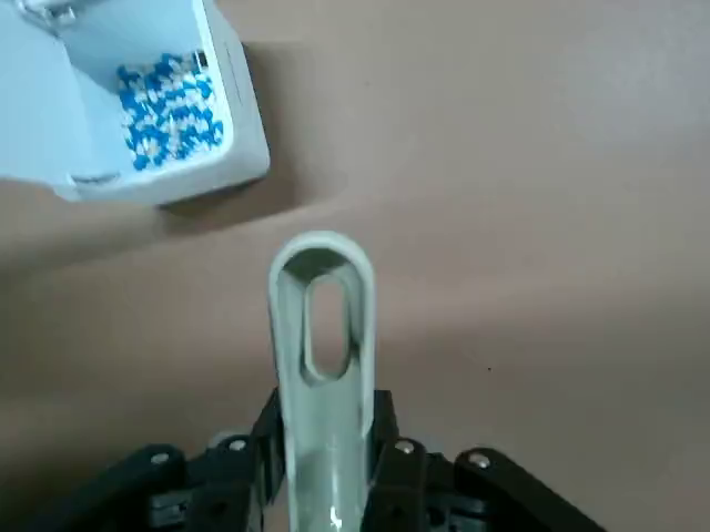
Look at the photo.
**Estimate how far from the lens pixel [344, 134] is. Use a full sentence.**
The camera is separated from pixel [344, 134] by 417 millimetres.

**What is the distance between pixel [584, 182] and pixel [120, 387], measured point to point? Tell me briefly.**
Straight-line distance, pixel [584, 182] to pixel [120, 387]: 512 millimetres.

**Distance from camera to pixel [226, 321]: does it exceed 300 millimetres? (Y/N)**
Y

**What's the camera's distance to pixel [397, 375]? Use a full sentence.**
Pixel [397, 375] sits 433 millimetres from the camera.

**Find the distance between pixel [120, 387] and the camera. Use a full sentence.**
The z-distance from the camera to pixel [120, 387] is 453 millimetres.

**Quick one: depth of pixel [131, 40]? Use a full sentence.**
From the lens, pixel [131, 40] is about 375 millimetres away.

